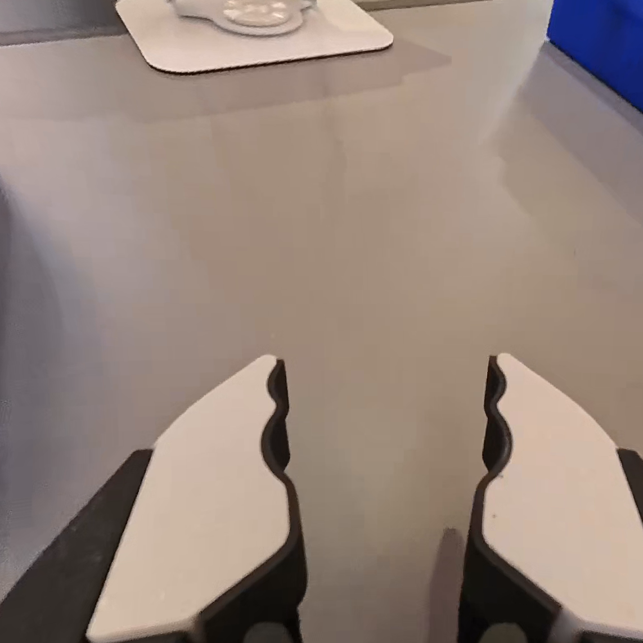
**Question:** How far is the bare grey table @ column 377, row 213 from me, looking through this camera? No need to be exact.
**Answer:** 30 centimeters, roughly.

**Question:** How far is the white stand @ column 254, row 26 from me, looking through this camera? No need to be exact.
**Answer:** 47 centimeters, roughly.

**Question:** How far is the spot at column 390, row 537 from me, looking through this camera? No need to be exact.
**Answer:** 16 centimeters, roughly.

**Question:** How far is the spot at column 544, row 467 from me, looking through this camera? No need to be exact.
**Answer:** 8 centimeters, roughly.

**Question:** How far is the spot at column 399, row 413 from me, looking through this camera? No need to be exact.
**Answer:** 20 centimeters, roughly.

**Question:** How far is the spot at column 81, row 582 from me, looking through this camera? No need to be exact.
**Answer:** 7 centimeters, roughly.

